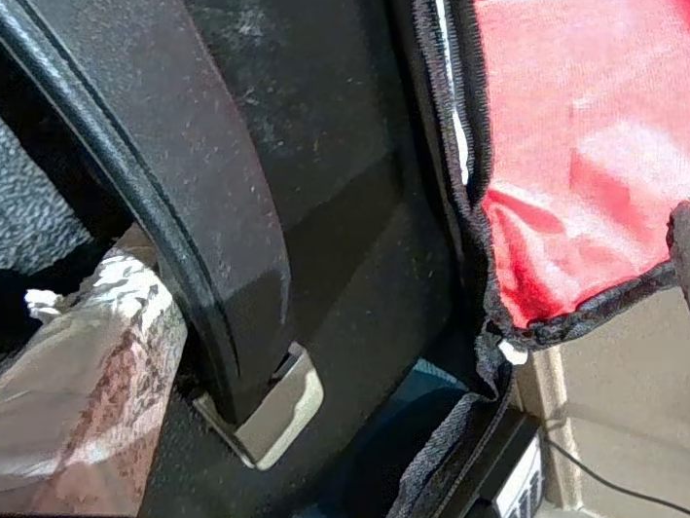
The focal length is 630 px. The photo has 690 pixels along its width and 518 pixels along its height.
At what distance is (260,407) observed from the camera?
13.0 centimetres

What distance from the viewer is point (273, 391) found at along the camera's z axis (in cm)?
13.3

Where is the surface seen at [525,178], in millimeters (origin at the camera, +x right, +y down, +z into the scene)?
(55, -25, 190)

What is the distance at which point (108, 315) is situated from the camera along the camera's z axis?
3.41 inches

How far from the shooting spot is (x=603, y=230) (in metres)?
0.20

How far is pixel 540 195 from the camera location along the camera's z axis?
194mm

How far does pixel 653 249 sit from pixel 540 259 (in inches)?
1.63

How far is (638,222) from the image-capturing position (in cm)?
20.3

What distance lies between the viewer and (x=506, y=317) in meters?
0.21

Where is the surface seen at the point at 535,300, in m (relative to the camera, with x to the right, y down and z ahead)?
(0.064, 0.014, 0.210)

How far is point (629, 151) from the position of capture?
0.637 feet

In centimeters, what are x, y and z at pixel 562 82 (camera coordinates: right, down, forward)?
(6.3, -5.1, 17.9)

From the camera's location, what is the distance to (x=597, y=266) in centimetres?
20.8
